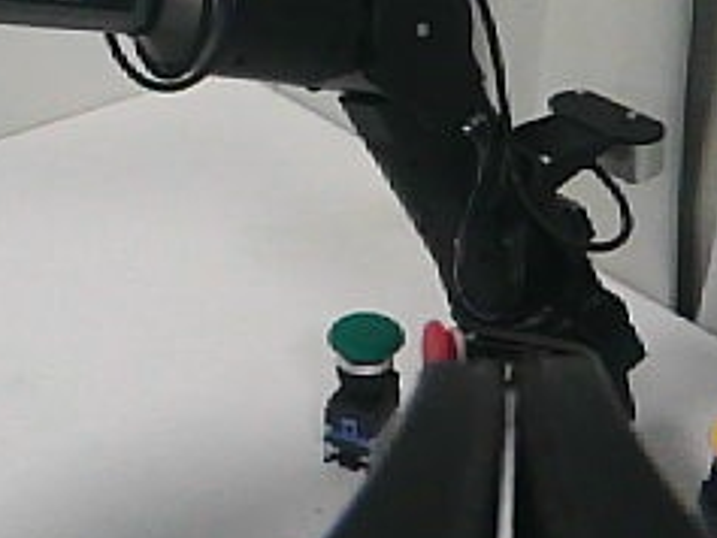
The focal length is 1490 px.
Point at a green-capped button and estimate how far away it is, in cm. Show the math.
Pixel: (364, 337)
Edge pixels: (328, 338), (403, 338)
Size in the image = 403 − 328 = 75 px
True size ≈ 3.8 cm
Depth = focal length × true size / size in the image = 1490 × 3.8 / 75 = 75.5 cm
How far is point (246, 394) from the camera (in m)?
0.823
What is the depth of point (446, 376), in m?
0.108
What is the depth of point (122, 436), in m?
0.784
